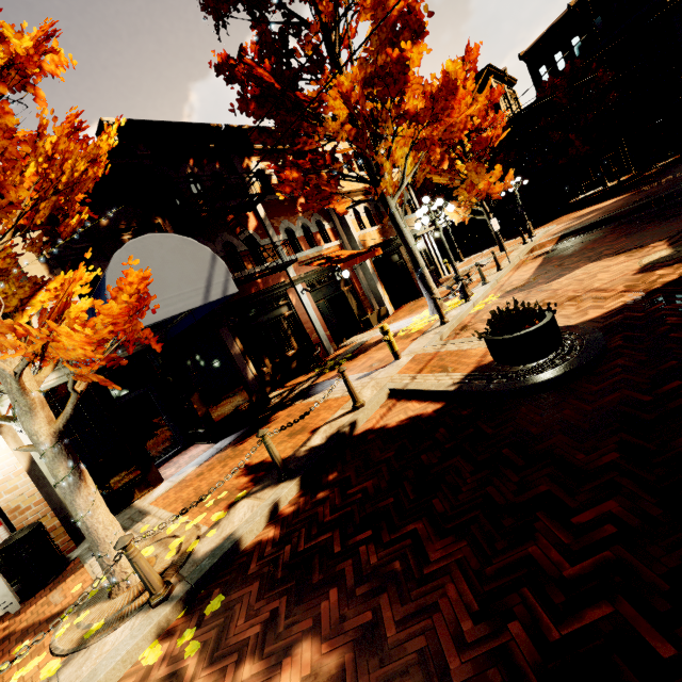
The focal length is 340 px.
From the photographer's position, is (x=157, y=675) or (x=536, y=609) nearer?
(x=536, y=609)

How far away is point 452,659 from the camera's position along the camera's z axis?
2.14m

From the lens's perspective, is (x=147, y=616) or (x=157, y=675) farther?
(x=147, y=616)

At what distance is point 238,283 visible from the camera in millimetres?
11203

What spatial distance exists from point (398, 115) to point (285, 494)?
29.9 feet

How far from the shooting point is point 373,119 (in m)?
8.50

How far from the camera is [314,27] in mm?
8688

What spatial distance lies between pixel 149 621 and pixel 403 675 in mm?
2851

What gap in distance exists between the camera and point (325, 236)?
51.8 ft

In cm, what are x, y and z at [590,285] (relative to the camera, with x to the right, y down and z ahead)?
(556, -124, 759)

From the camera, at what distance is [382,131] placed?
30.9 feet

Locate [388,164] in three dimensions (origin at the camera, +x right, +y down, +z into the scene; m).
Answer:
(1.37, -5.08, 9.82)

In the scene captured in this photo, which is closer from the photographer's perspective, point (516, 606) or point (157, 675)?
point (516, 606)

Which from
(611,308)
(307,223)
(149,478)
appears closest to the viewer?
(611,308)

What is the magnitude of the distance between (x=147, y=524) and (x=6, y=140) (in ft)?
19.0

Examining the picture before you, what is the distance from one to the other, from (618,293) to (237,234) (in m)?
10.3

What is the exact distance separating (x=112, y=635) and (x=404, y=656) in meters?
3.31

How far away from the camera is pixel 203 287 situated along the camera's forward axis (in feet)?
18.4

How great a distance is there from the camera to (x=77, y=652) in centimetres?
363

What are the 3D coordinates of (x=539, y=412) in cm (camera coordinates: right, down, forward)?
(238, 86, 409)

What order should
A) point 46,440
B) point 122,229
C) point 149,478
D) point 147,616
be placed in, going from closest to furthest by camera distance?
point 147,616, point 46,440, point 149,478, point 122,229

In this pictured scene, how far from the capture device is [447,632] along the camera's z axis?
2.29 meters

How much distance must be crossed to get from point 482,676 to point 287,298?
1228cm
